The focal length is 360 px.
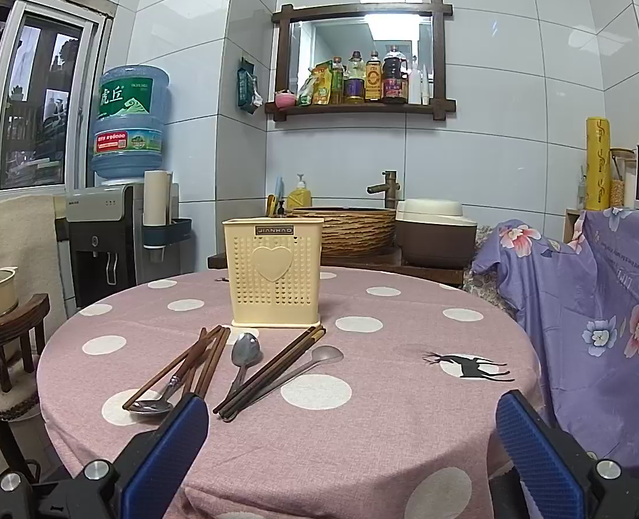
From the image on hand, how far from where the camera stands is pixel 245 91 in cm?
119.2

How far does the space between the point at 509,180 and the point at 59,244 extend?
1.70m

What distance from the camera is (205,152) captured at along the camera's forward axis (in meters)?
1.15

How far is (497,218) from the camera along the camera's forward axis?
129.6 centimetres

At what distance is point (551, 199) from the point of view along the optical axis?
121.4 cm

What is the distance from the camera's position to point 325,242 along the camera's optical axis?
1064mm

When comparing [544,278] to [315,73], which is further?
[315,73]

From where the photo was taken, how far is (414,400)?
1.036ft

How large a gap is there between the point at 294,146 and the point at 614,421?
57.78 inches

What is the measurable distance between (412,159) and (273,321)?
1.06 meters

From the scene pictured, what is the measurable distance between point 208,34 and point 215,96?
274 millimetres

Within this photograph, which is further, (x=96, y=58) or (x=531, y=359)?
(x=96, y=58)

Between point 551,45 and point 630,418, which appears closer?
point 630,418

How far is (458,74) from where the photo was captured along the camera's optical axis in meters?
1.23

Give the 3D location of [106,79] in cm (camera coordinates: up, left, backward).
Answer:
(61.2, 71.8, -92.7)

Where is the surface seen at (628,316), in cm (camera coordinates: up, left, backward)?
(-12.5, -77.8, -64.8)

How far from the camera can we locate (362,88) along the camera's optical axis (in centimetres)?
127.5

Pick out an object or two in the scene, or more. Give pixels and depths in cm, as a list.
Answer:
- reddish wooden chopsticks (212, 361): 39.2 cm
- wooden wall shelf (362, 107): 129.7 cm
- cream perforated plastic utensil holder (273, 270): 49.9 cm
